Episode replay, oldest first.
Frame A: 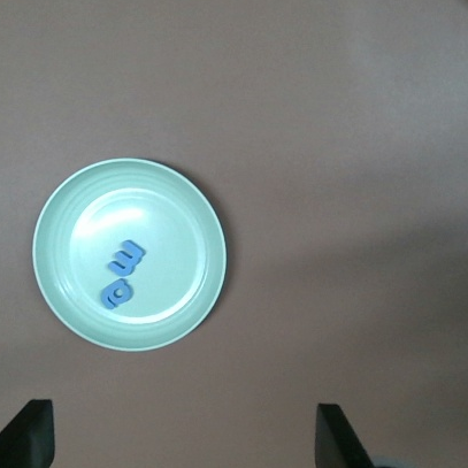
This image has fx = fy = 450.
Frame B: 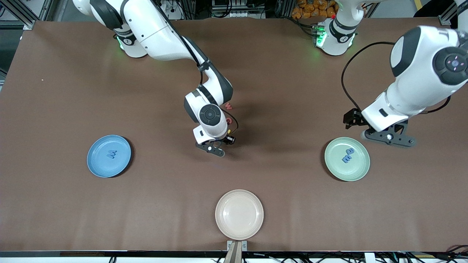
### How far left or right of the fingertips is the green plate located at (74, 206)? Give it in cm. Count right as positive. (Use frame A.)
-13.6

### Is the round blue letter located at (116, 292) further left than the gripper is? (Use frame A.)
Yes

